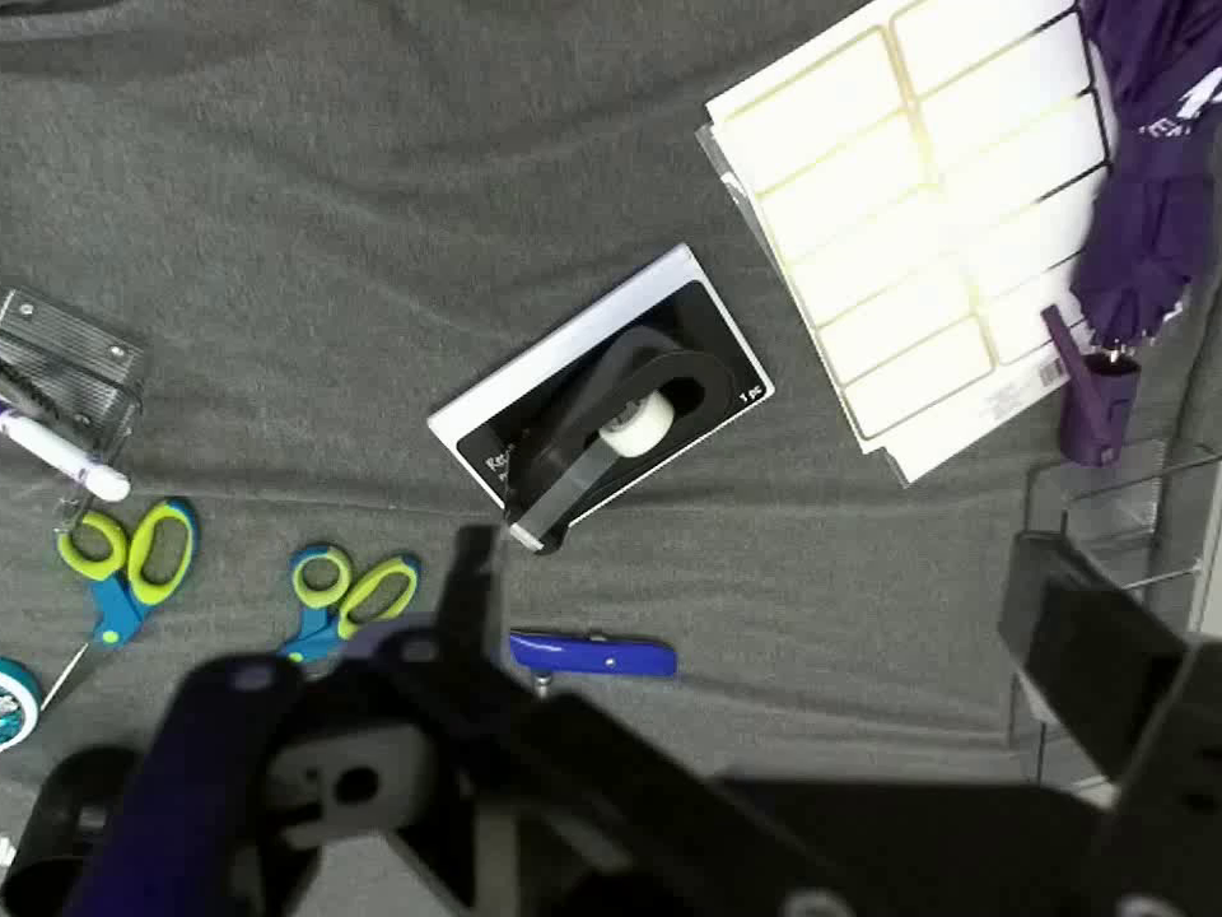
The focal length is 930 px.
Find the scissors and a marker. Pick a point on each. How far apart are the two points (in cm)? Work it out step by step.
Scissors: at (125, 594), depth ≈ 61.8 cm
Marker: at (35, 437), depth ≈ 49.9 cm
Offset in the image plane ≈ 10.1 cm
Depth offset = 61.8 - 49.9 = 11.9 cm
Distance = √(offset in the image plane² + depth offset²) = √(10.1² + 11.9²) = 15.6 cm
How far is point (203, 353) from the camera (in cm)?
55.7
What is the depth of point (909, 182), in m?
0.574
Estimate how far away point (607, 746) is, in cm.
9.0
